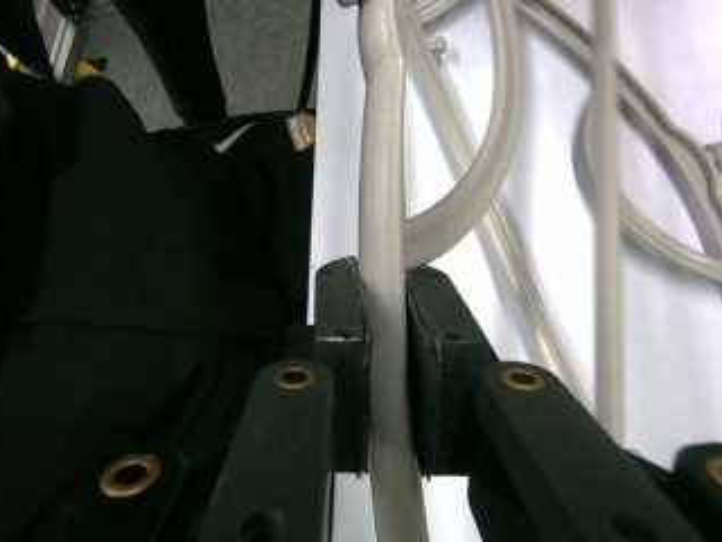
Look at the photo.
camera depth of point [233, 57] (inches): 51.4
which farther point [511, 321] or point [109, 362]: point [109, 362]
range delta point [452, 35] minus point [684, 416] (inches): 3.4
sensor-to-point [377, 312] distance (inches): 3.8
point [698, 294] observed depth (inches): 8.7
